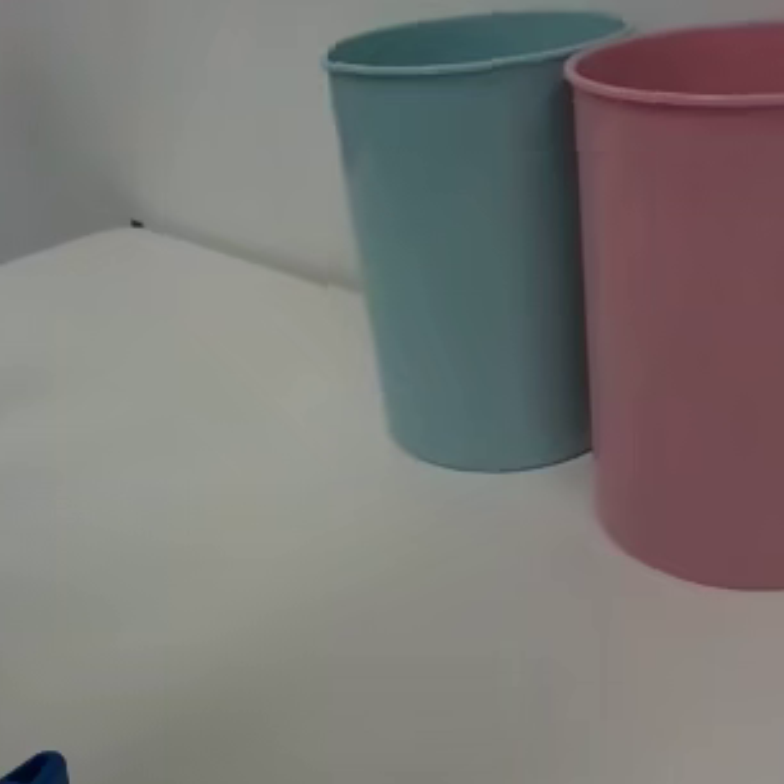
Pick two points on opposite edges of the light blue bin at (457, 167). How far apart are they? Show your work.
Actual span: about 26.6 cm
Opposite edges: (475, 16), (475, 467)
Apparent span = 467 - 16 = 451 px
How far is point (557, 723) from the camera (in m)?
0.409
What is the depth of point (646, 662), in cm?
43.4
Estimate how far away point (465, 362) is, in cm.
54.1
